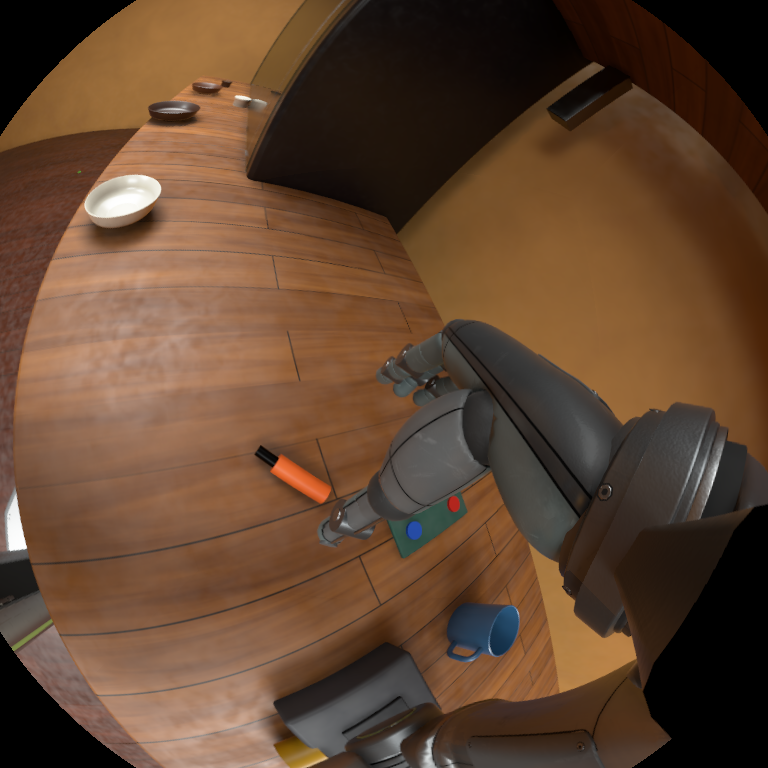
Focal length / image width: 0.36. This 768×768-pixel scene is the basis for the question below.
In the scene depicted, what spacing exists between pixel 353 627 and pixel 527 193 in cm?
112.8

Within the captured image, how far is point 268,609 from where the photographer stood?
0.763ft

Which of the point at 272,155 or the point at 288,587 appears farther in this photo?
the point at 272,155

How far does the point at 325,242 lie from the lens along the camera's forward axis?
22.79 inches

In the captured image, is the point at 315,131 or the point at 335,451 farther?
the point at 315,131

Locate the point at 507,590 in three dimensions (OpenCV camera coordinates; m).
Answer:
(0.282, 0.471, 0.460)

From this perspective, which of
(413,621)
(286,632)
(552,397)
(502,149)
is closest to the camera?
(552,397)

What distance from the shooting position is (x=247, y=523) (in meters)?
0.273

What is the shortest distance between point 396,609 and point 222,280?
1.944ft

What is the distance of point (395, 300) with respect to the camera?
63.6 cm

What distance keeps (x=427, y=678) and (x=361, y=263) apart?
0.880 m

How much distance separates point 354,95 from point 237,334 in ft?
2.028

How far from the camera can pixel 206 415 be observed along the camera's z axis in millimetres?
296

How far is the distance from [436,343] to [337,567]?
32.5 centimetres

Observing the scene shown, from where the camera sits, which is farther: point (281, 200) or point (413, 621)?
point (281, 200)

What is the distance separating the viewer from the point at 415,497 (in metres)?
0.099

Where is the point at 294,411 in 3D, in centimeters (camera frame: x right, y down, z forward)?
(-12.7, 3.9, 37.5)

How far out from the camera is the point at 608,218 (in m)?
0.482

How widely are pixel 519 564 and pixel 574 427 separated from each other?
0.693 m

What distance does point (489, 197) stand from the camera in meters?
0.746

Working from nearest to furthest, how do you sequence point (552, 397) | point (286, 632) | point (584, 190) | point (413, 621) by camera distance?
point (552, 397), point (286, 632), point (413, 621), point (584, 190)

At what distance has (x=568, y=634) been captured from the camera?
57.8cm

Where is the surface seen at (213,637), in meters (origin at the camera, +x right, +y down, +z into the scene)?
(-0.196, 0.292, 0.175)
